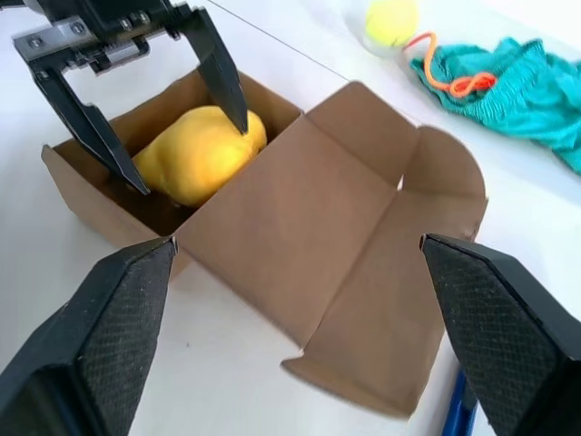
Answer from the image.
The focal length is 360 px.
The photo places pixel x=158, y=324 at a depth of 91 millimeters.
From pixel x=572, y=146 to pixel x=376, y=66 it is 231 millimeters.
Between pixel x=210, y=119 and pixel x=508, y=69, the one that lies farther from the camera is pixel x=508, y=69.
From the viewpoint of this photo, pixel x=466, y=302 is 80 millimeters away.
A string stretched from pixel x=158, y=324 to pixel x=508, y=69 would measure 445 millimeters.
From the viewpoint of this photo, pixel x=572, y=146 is 380 millimeters away.
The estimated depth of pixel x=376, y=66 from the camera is 425 millimeters.
